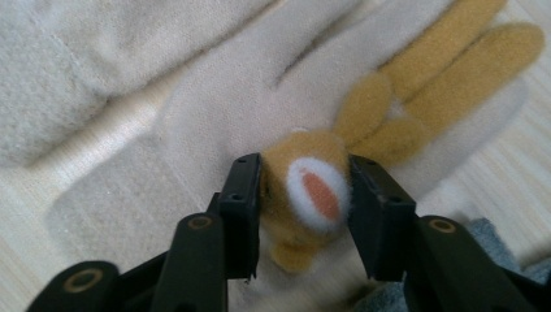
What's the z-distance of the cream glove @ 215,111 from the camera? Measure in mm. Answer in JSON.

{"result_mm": 120}

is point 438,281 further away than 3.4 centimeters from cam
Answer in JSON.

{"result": true}

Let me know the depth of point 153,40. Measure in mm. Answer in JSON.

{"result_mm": 115}

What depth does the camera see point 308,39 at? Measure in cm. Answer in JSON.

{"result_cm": 12}

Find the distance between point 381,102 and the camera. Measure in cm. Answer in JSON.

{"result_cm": 10}

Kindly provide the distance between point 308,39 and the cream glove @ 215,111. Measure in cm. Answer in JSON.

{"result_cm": 5}

